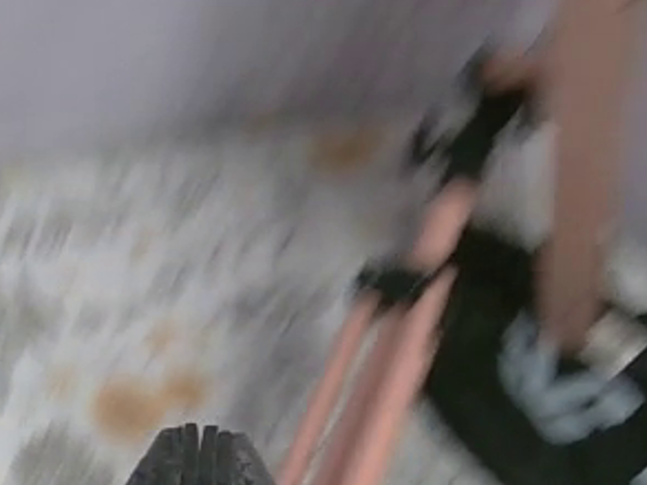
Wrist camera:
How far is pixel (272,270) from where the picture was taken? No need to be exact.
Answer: 649 mm
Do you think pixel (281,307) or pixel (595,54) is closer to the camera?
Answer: pixel (595,54)
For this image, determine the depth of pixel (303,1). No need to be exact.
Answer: 667 mm
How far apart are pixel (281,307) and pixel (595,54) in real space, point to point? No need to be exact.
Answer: 253 mm
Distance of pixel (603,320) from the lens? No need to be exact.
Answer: 744 mm
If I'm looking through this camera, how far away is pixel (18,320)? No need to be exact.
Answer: 536 mm
